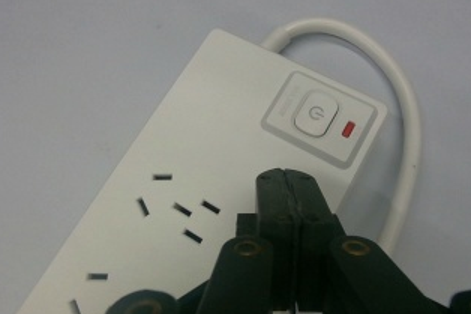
**Horizontal centring check: should the main power button move left or right, with the camera held still?**
left

**To move the red indicator at <348, 128> onto the spot where the main power button at <317, 110> is, which way and how far in camera left/right, up/down and forward/back? (Unit: centimeters)**
left by 1.2 cm; up by 0.8 cm; forward by 0.3 cm

